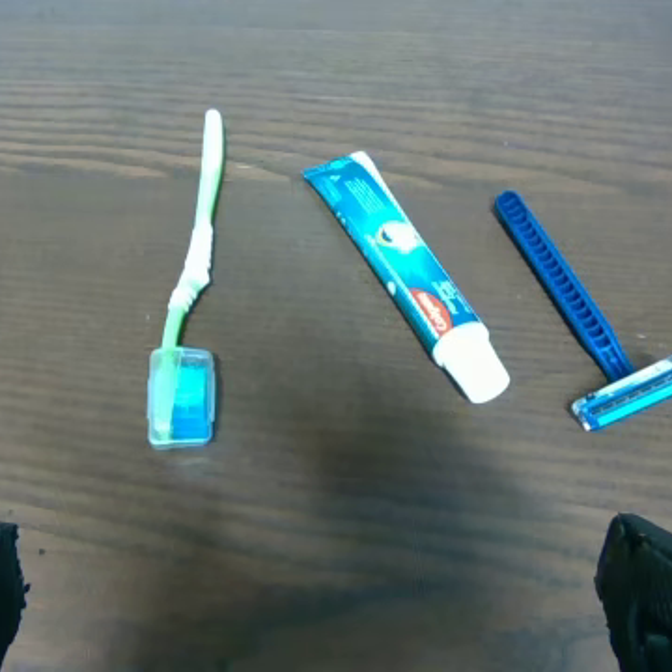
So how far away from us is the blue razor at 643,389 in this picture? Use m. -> The z-distance from the camera to the blue razor at 643,389 is 0.214 m.
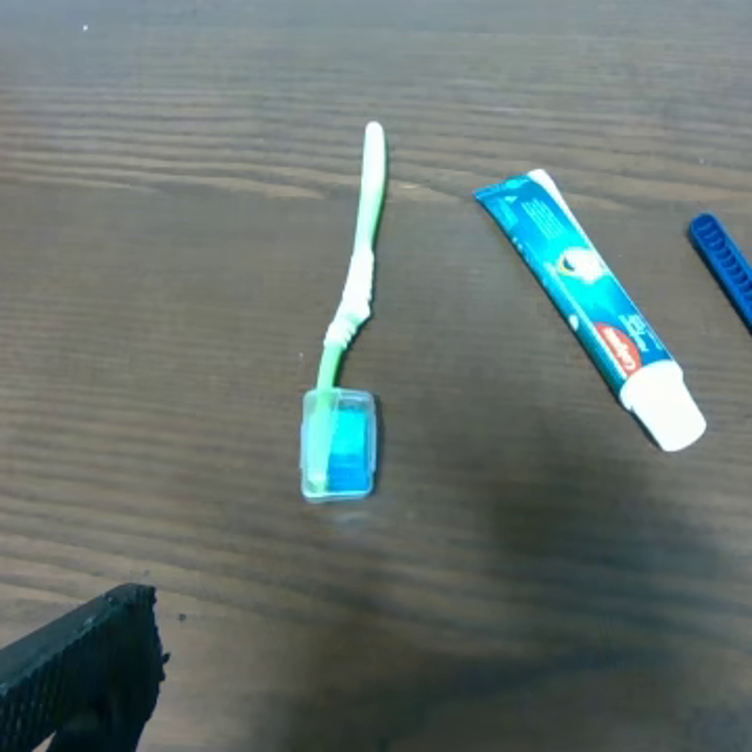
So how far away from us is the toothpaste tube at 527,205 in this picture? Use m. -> The z-distance from the camera to the toothpaste tube at 527,205 is 0.269 m.
